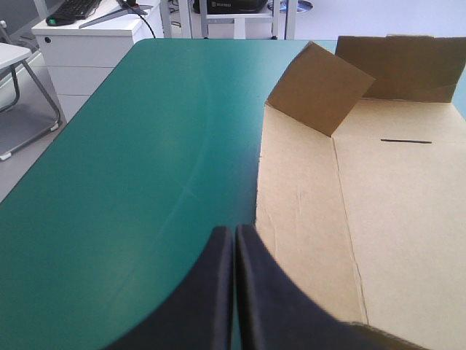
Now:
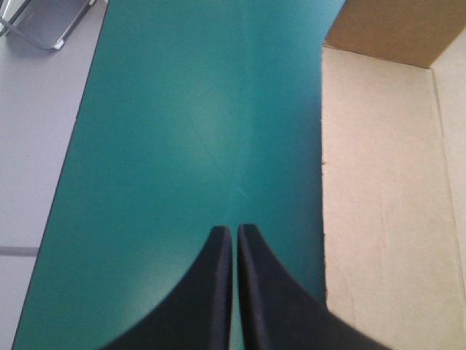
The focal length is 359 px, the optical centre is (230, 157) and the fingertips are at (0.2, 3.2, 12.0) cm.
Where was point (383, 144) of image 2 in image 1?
[300, 160]
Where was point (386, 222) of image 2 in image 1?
[300, 199]
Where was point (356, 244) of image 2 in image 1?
[279, 203]
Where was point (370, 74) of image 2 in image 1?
[293, 126]
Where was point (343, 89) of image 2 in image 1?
[276, 126]
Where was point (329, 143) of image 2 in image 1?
[265, 148]
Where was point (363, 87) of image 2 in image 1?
[289, 130]
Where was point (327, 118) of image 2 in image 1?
[264, 136]
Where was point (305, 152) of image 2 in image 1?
[243, 173]
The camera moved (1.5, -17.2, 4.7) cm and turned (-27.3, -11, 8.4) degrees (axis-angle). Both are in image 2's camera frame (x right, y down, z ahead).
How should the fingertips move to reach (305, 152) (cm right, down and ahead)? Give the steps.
Same point in image 1: (243, 173)
Lens distortion: small
Corrected for the turn = (243, 173) rotated by (27.3, 11, -8.4) degrees = (308, -19)
Shift in y = -19 − 152 = -171 px
Pixels from centre = -19 − 157 = -176 px
Depth = (focal length × move down − pixels from centre × move ahead) ÷ shift = (359 × (-17.2) − (-176) × 4.7) ÷ (-171) = (-6174.8 − (-827.2)) ÷ (-171) = -5347.6 ÷ (-171) = 31.3 cm
Right of the camera = (x − centre x) × depth ÷ focal length = (305 − 230) × 31.3 ÷ 359 = 6.5 cm
Down from the camera = (y − centre y) × depth ÷ focal length = (152 − 157) × 31.3 ÷ 359 = -0.4 cm
From the fingertips = (right, down, depth) − fingertips = (6.5, -0.4, 31.3) − (0.2, 3.2, 12.0) = (6.3, -3.6, 19.3) cm
Would closing now pinch that exact spot? no
